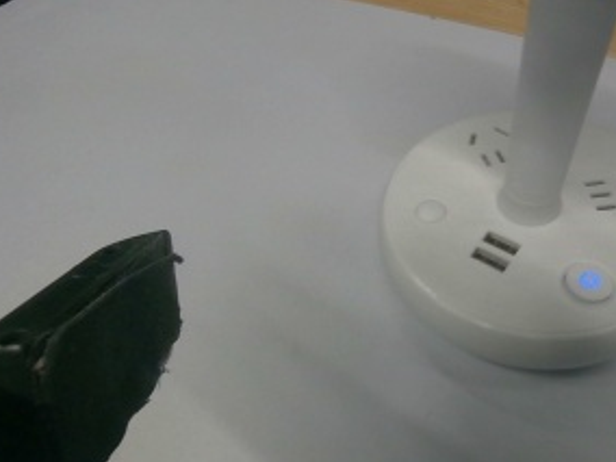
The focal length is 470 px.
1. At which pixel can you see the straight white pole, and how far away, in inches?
[562, 83], 5.0 inches
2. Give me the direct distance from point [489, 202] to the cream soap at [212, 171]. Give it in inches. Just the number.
Not visible
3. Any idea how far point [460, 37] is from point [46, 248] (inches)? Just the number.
11.0
